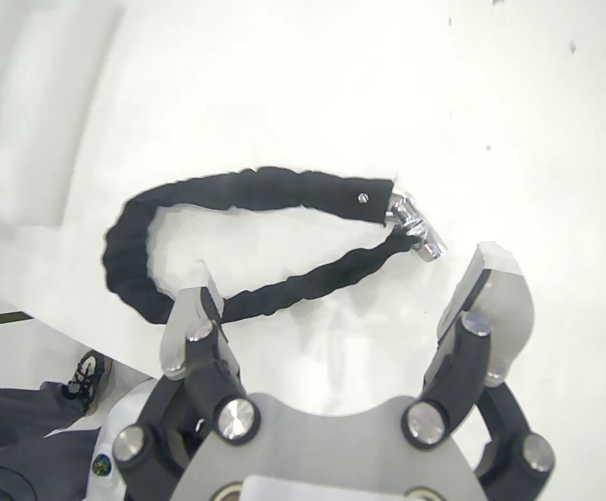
As the crow flies, the small chrome barrel @ <418, 232> to the surface at <570, 140> is 14.0 centimeters.
The lock @ <243, 182> appears at a camera distance of 20.2 centimeters.
Of the surface at <290, 230> and the small chrome barrel @ <418, 232>, the more distant from the viewpoint is the surface at <290, 230>.
The surface at <363, 84> sits 19.9 centimeters from the camera.
From the lens, the surface at <570, 140> is about 16.1 centimeters away.
The depth of the surface at <559, 408> is 16.5 centimeters.
The estimated depth of the surface at <526, 256> from the camera is 17.1 centimeters.
From the look of it, the surface at <236, 223> is 22.7 centimeters from the camera.
